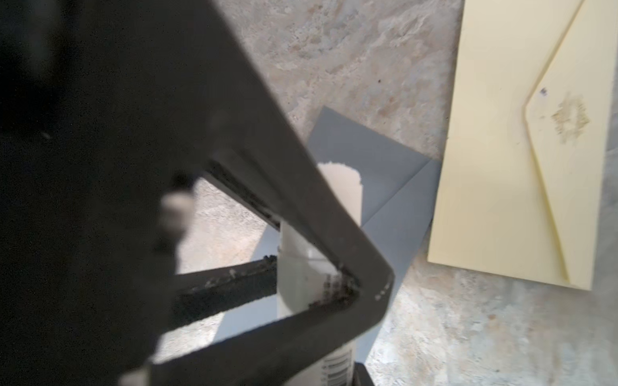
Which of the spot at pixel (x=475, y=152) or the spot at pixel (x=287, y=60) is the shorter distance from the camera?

That's the spot at pixel (x=475, y=152).

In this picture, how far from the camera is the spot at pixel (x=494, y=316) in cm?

The spot at pixel (x=494, y=316) sits about 19 cm away.

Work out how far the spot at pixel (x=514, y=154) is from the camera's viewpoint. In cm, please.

Maybe 20 cm.

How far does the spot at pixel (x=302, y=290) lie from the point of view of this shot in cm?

It's roughly 7 cm from the lens.

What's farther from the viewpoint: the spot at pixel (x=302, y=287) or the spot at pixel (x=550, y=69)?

That would be the spot at pixel (x=550, y=69).

